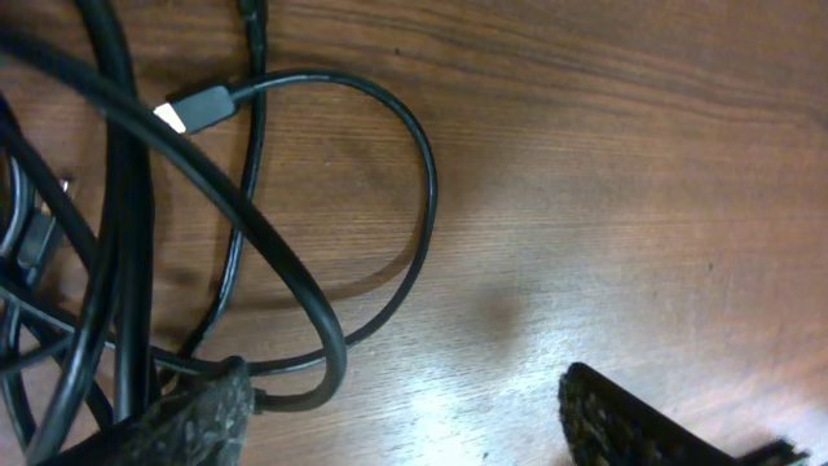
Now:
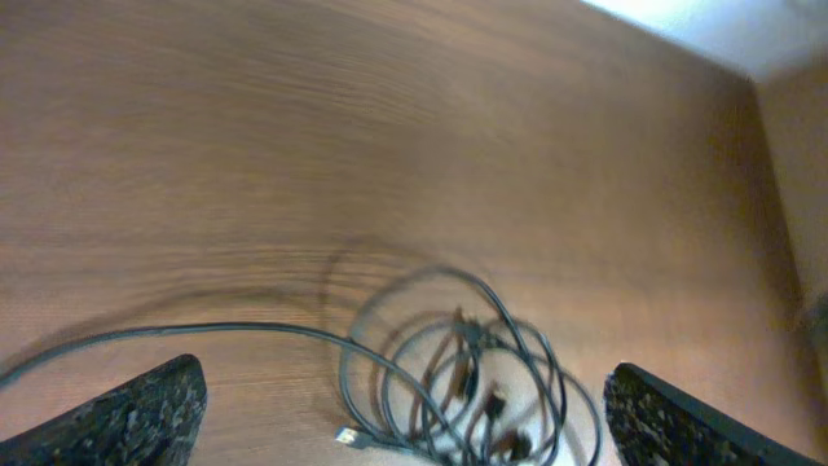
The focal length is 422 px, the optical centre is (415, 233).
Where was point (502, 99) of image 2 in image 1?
out of view
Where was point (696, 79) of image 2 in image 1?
out of view
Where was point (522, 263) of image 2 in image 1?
[663, 58]
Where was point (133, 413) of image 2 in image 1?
on the gripper
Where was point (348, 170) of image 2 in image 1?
out of view
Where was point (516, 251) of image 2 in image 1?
[659, 35]
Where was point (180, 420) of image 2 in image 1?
on the gripper
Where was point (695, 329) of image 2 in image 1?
out of view
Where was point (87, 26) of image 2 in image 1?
out of view
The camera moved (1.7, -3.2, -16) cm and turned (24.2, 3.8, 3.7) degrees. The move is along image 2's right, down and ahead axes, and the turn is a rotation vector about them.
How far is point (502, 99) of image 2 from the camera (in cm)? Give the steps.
Match in image 1: out of view, so can't triangulate
Estimated depth ≈ 48.7 cm
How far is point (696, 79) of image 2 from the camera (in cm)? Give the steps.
Match in image 1: out of view, so can't triangulate
Estimated depth ≈ 71.2 cm
